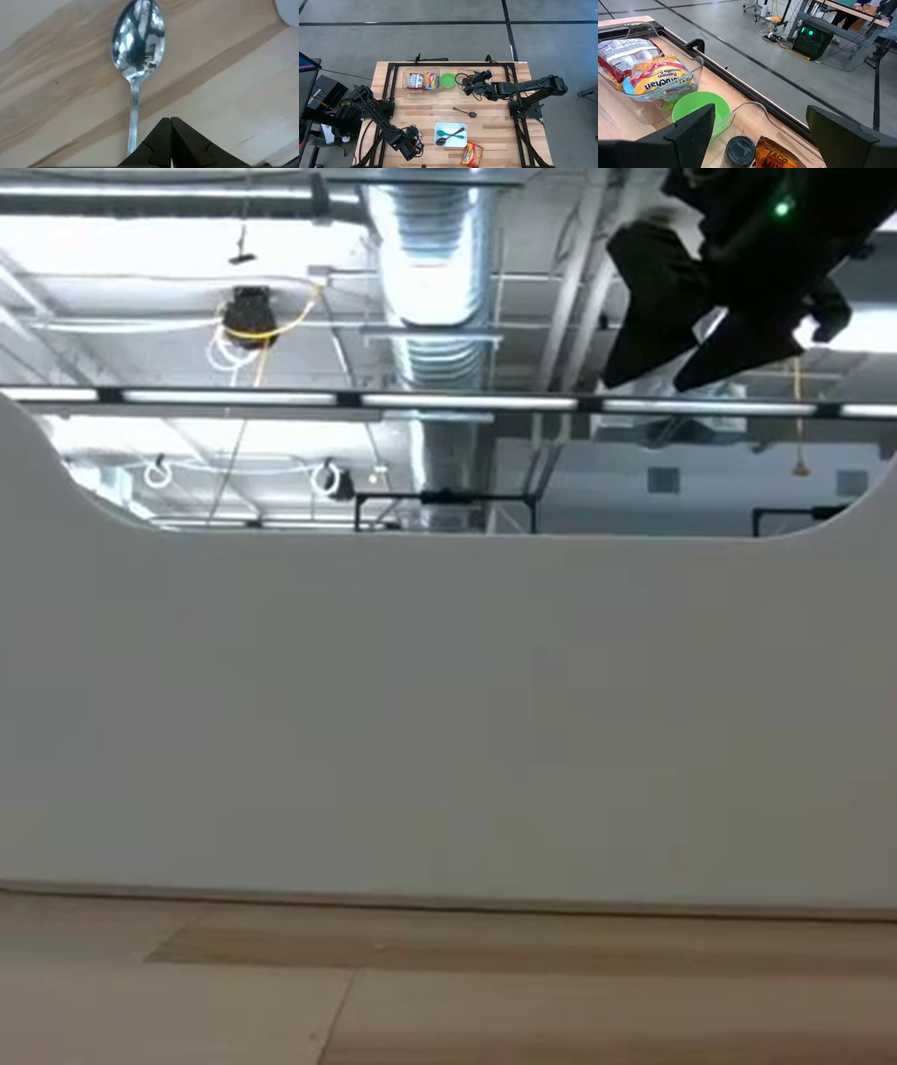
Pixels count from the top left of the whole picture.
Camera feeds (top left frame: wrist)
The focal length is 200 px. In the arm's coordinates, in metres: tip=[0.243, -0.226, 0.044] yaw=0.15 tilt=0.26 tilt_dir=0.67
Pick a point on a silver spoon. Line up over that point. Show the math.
Silver spoon: pixel (138, 35)
Spot straight below the gripper: (150, 97)
Offset right in the image ≈ -0.012 m
Offset up in the image ≈ 0.049 m
Image right, in the arm's axes = (cos(yaw), sin(yaw)) = (cos(0.15), sin(0.15)) = (0.989, 0.149)
Image up, in the arm's axes = (-sin(yaw), cos(yaw)) = (-0.149, 0.989)
Move = offset right * image right + offset up * image up = -0.012 * (0.989, 0.149) + 0.049 * (-0.149, 0.989) = (-0.019, 0.047) m
New position = tip + move = (0.243, -0.226) + (-0.019, 0.047) = (0.224, -0.179) m
Length of the move = sqrt((-0.019)^2 + 0.047^2) = 0.051 m
Already lined up (within 0.02 m)? 0.051 >= 0.02, so no
